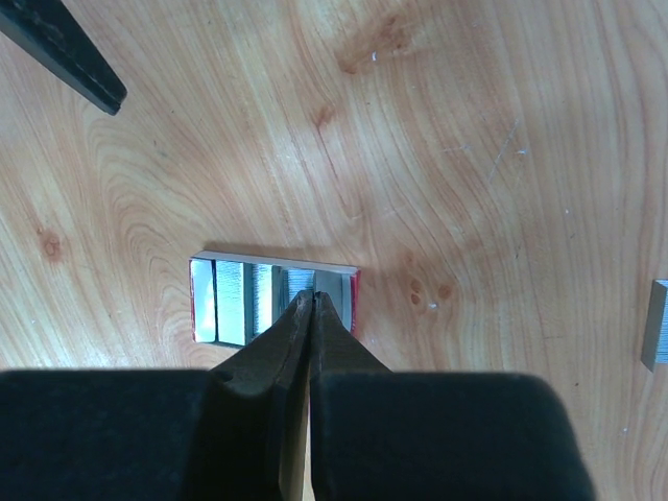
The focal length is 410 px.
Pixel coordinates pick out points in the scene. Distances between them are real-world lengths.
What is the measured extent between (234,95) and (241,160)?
0.94 inches

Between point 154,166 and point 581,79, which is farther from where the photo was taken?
point 154,166

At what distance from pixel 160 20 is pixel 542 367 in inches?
7.66

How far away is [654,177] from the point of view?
0.425 feet

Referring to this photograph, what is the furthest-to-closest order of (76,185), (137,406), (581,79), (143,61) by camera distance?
(76,185)
(143,61)
(581,79)
(137,406)

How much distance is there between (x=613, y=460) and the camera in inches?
6.16

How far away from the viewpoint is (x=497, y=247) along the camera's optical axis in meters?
0.145

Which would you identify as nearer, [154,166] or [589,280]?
[589,280]

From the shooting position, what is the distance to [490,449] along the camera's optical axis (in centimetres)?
3.0

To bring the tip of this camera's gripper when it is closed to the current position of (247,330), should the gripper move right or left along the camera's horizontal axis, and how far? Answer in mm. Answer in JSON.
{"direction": "left", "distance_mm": 28}

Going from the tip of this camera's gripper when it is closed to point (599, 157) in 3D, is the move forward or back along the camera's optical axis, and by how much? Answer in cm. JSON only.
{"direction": "back", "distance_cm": 1.8}

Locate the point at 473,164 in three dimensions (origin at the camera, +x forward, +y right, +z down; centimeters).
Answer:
(14.0, 4.9, -2.9)

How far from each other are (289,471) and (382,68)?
0.124 metres

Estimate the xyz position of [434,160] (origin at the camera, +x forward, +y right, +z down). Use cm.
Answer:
(14.2, 3.6, -3.1)

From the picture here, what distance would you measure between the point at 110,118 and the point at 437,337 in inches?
6.27

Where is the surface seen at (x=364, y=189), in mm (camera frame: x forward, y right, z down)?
(150, 12, -22)

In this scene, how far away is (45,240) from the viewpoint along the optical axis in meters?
0.188

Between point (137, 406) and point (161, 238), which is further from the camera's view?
point (161, 238)

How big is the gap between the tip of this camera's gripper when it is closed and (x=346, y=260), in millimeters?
21

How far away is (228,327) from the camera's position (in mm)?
168

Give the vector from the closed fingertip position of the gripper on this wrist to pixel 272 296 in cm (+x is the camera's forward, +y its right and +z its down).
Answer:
(1.4, -1.7, 0.0)

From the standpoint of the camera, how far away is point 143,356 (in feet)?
0.632

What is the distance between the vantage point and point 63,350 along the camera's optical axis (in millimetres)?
202

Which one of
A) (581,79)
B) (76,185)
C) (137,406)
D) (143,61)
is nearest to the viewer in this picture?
(137,406)

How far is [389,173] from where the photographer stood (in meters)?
0.147

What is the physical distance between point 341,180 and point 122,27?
0.338 ft

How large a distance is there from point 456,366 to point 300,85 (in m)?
0.123
